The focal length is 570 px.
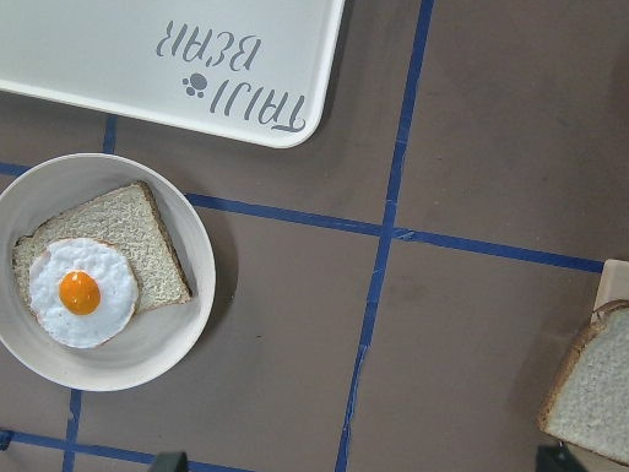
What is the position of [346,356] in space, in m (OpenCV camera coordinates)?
(0.028, 0.106, 0.498)

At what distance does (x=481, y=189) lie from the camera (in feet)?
1.58

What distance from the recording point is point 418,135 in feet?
1.57

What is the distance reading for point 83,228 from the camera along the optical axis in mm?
478

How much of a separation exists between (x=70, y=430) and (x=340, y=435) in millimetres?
245

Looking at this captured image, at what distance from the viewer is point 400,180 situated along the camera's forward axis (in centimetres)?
48.4

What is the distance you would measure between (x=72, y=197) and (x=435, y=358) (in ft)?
1.13

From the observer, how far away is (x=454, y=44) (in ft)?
1.55

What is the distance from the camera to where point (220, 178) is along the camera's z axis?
1.604 ft

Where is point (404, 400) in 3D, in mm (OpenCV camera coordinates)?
(80, 146, 500)

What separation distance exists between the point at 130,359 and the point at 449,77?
0.36 metres

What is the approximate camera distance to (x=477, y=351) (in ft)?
1.62

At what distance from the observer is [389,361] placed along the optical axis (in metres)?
0.50

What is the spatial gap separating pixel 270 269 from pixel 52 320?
0.618ft

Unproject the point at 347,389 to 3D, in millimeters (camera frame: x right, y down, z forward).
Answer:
(30, 137, 501)

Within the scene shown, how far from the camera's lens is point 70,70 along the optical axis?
0.48 m

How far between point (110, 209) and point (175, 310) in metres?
0.10

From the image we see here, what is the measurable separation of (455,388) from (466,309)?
0.07 meters
